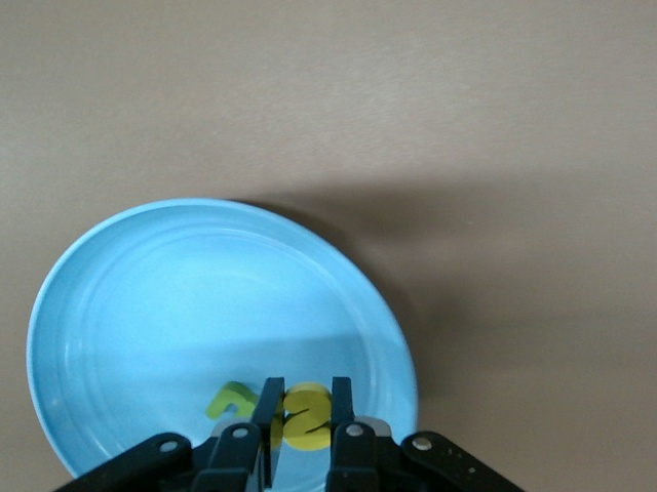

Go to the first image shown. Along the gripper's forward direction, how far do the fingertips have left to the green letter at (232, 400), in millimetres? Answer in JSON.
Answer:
{"answer_mm": 44}
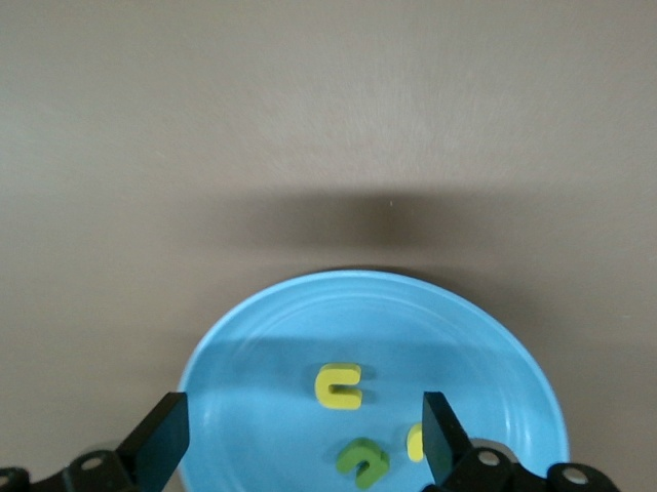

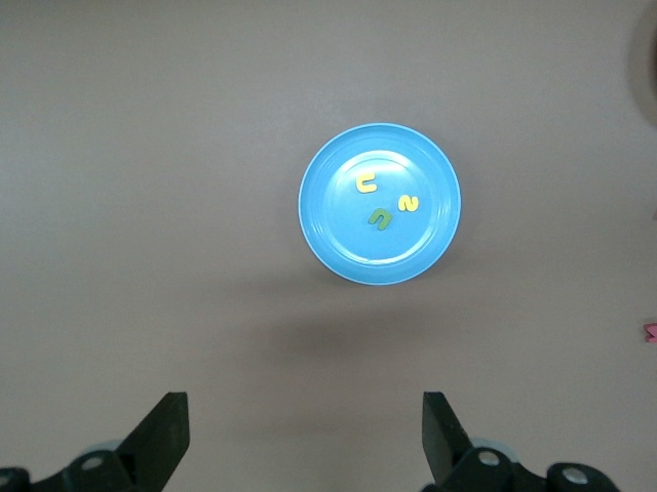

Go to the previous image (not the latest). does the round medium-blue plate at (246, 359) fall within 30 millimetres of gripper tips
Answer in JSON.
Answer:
{"answer": false}
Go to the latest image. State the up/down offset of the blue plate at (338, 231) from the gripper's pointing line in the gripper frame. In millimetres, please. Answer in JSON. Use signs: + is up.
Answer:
{"up_mm": 55}
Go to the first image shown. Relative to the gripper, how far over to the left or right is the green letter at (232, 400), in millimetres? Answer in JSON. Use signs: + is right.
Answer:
{"right_mm": -42}
